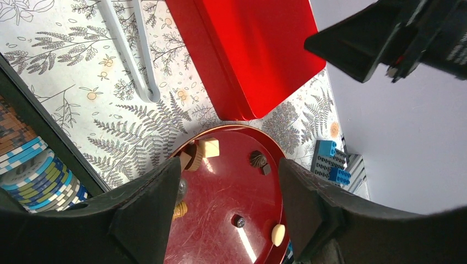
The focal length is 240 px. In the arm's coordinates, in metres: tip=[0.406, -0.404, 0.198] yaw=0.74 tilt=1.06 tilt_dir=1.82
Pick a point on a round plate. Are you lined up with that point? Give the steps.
Round plate: pixel (231, 191)
Where the gripper would land if lowered straight down: (136, 149)
Gap right in the picture ~ 0.146 m
Gap up in the picture ~ -0.071 m
Picture right, in the arm's axes = (cos(yaw), sin(yaw)) = (cos(0.74), sin(0.74)) = (0.738, 0.674)
Picture up, in the arm's axes = (-sin(yaw), cos(yaw)) = (-0.674, 0.738)
Move = gap right * picture right + gap up * picture up = 0.146 * (0.738, 0.674) + (-0.071) * (-0.674, 0.738) = (0.156, 0.046) m
Target = tip + move = (0.406, -0.404) + (0.156, 0.046) = (0.562, -0.358) m
Length of the move = sqrt(0.156**2 + 0.046**2) = 0.163 m
Lined up (within 0.02 m)? 0.163 >= 0.02, so no
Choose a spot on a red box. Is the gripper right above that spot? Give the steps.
Red box: pixel (244, 35)
Where the gripper would land if lowered straight down: (136, 149)
Gap right in the picture ~ 0.103 m
Gap up in the picture ~ 0.143 m
Picture right, in the arm's axes = (cos(yaw), sin(yaw)) = (cos(0.74), sin(0.74)) = (0.738, 0.674)
Picture up, in the arm's axes = (-sin(yaw), cos(yaw)) = (-0.674, 0.738)
Move = gap right * picture right + gap up * picture up = 0.103 * (0.738, 0.674) + 0.143 * (-0.674, 0.738) = (-0.020, 0.175) m
Target = tip + move = (0.406, -0.404) + (-0.020, 0.175) = (0.386, -0.229) m
Length of the move = sqrt((-0.020)**2 + 0.175**2) = 0.176 m
Lined up (within 0.02 m)? 0.176 >= 0.02, so no
